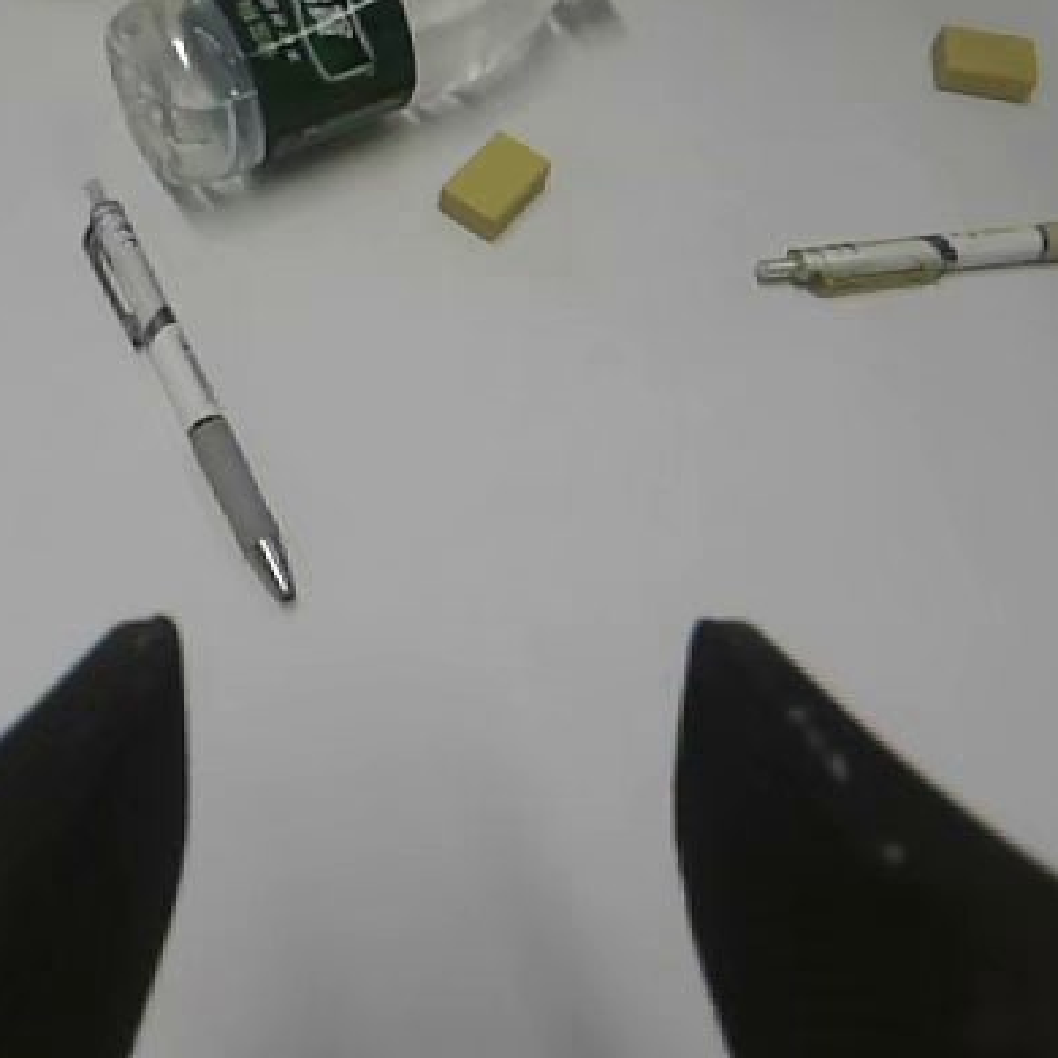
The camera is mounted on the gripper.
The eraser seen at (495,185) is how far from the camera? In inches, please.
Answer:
Maybe 16.5 inches.
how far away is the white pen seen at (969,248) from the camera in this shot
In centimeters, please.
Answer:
42.3 centimeters.
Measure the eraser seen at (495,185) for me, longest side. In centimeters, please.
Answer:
Around 3.4 centimeters, longest side.
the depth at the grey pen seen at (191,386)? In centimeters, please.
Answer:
That's 37.2 centimeters.
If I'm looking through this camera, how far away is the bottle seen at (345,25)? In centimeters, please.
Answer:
Its depth is about 39.5 centimeters.
